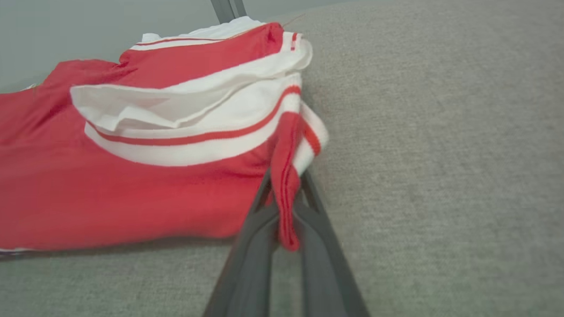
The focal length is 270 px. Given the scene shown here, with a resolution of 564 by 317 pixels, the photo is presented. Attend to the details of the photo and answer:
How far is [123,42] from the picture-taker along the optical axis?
25.01 inches

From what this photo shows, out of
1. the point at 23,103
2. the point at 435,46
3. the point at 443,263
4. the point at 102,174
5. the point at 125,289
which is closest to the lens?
the point at 443,263

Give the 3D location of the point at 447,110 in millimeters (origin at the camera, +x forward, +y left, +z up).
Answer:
(137, -88, 26)

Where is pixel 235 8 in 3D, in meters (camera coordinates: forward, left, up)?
(0.578, 0.104, 0.334)

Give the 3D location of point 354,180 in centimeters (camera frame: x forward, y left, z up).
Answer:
(12.3, -3.4, -1.0)

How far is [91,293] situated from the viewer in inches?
4.65

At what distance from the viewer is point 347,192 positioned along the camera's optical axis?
0.120 m

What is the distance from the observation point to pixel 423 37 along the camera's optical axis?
0.621 feet

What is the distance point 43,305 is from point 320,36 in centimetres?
25.0

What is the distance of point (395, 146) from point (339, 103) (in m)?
0.045

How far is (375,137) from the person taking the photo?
0.136 meters

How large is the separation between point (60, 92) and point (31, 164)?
3.29 inches

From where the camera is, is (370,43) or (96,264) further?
(370,43)

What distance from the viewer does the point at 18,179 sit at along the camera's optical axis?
160 mm

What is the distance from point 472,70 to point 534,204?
9.2 cm

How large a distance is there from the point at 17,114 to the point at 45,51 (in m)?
0.651

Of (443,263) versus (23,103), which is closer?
(443,263)

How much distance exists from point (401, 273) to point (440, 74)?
125 mm

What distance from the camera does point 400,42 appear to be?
191 millimetres

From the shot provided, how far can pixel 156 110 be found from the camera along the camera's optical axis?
0.134 meters

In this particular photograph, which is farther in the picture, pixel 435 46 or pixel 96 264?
pixel 435 46

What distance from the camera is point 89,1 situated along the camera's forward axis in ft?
1.869

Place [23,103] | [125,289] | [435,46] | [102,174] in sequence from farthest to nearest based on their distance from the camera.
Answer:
1. [23,103]
2. [435,46]
3. [102,174]
4. [125,289]
